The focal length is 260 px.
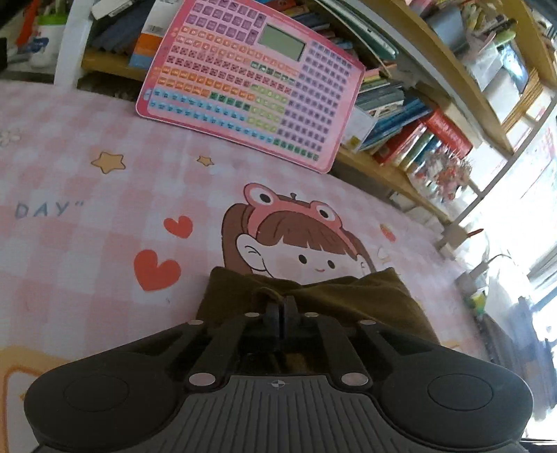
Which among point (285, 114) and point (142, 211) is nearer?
point (142, 211)

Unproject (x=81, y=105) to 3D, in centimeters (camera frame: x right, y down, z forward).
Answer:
(-24.7, -17.0, 22.2)

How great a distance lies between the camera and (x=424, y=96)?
0.486 meters

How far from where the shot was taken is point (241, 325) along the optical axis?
9.6 centimetres

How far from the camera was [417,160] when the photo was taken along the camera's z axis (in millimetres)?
597

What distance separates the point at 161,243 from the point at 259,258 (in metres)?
0.082

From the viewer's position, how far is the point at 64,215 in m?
0.141

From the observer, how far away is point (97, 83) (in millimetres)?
273

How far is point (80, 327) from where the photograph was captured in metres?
0.109

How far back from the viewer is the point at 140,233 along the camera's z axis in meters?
0.172

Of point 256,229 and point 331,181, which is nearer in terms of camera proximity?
point 256,229

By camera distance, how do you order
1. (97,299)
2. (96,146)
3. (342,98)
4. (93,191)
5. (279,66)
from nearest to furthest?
(97,299) < (93,191) < (96,146) < (279,66) < (342,98)

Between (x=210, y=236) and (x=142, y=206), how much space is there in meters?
0.062

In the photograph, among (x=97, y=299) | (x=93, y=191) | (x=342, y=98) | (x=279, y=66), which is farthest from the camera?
(x=342, y=98)

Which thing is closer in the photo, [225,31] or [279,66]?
[225,31]

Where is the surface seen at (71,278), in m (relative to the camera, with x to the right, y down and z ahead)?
(-0.127, 0.023, 0.121)

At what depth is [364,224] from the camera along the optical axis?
1.228 feet

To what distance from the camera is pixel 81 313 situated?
0.373 ft

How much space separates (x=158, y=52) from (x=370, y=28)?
304mm

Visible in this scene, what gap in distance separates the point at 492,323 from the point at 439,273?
0.171 metres

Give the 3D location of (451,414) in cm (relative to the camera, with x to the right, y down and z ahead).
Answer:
(3.9, 3.9, 4.0)

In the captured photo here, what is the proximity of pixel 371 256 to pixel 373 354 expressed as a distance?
0.260m

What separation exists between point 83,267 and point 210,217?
0.116m
